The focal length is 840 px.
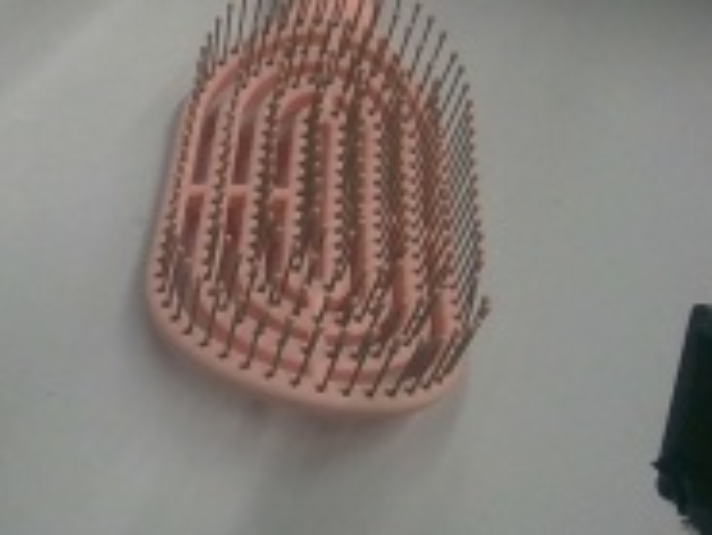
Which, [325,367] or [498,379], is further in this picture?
[498,379]

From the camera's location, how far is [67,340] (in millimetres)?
172

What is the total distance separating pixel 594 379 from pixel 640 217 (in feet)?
0.202

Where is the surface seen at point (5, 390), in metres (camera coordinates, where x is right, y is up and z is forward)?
(-0.071, -0.025, 0.160)

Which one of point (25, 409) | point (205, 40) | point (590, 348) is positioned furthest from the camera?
point (205, 40)

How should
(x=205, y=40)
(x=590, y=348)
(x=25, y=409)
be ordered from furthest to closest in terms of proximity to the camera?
(x=205, y=40), (x=590, y=348), (x=25, y=409)

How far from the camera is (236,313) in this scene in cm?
16.9

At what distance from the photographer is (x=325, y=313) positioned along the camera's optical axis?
0.180 meters

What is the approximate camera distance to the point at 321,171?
20.9cm

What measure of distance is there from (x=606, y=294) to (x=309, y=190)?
8.1 cm

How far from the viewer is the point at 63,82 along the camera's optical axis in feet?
0.720

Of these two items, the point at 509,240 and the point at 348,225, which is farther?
the point at 509,240

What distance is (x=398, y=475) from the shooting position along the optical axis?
0.579ft

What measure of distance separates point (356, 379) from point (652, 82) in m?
0.173

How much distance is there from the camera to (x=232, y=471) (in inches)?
6.51

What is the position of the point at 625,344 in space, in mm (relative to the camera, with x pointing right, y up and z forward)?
(63, -19, 218)

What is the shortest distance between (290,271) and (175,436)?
44 mm

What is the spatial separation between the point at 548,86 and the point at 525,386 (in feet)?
0.379

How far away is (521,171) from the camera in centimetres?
24.9

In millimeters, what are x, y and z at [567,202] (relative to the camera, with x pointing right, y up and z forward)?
(56, 18, 245)

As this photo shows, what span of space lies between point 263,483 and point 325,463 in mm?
14

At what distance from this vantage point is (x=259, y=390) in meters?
0.171

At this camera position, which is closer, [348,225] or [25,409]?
[25,409]
